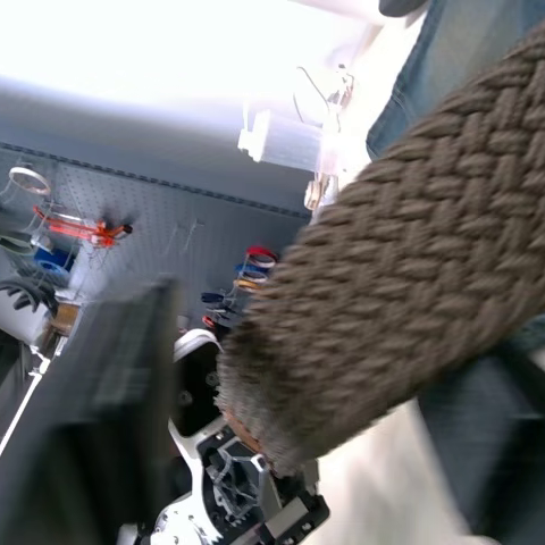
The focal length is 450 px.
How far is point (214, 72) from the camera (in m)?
0.856
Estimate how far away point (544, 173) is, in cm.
6.2
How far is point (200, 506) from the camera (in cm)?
23.7
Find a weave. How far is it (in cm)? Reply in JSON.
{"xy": [442, 261], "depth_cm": 6.4}
